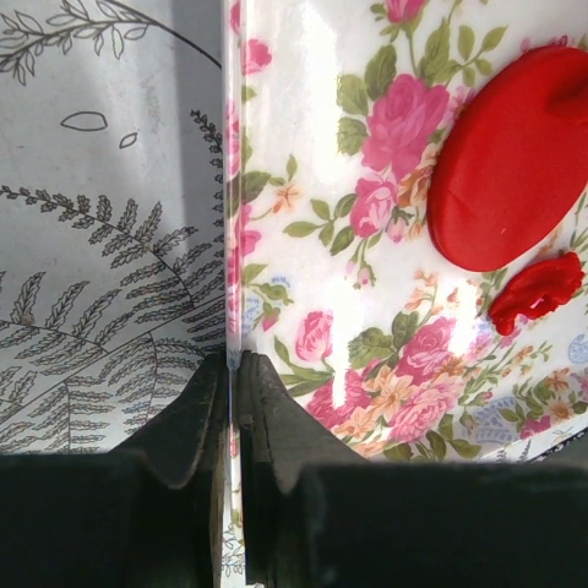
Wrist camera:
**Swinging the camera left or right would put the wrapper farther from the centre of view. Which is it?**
Left

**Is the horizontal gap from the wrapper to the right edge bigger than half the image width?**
No

